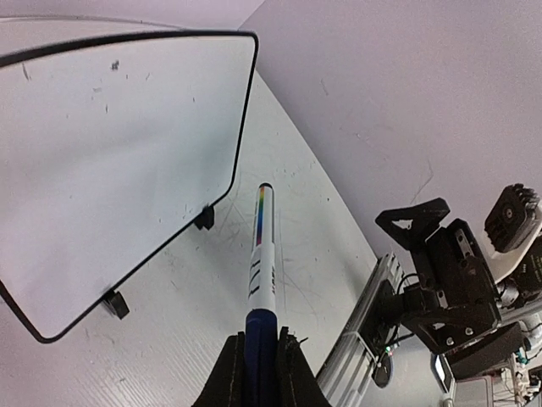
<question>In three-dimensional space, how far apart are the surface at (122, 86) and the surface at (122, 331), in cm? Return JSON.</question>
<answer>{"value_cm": 22.1}</answer>
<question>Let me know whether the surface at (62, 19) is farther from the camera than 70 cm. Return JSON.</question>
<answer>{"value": false}</answer>
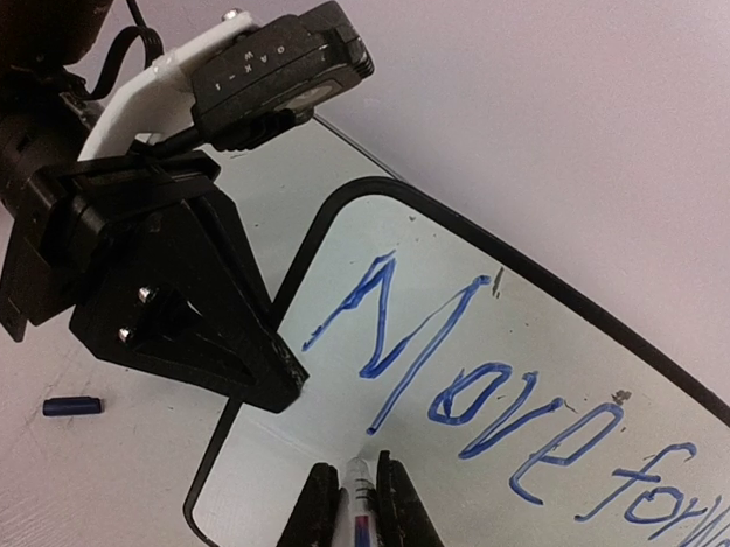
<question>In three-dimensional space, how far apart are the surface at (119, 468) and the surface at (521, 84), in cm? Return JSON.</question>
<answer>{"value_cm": 56.4}</answer>
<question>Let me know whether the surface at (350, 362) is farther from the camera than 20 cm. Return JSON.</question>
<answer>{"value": false}</answer>
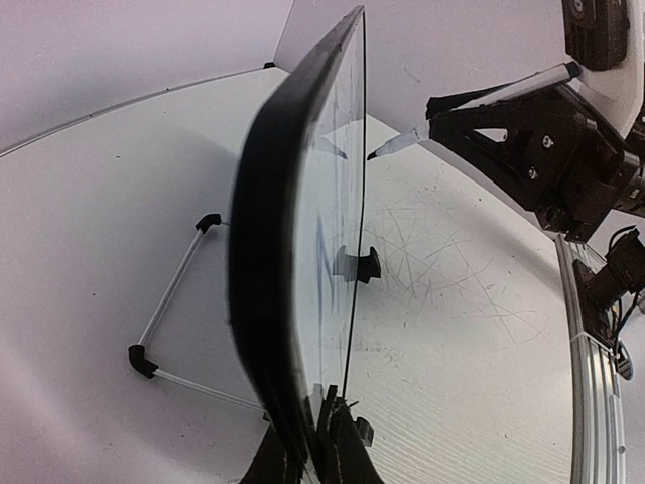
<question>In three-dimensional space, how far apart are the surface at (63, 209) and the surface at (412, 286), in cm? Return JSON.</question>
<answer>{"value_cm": 35.7}</answer>
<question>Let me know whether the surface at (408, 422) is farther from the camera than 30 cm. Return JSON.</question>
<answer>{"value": false}</answer>
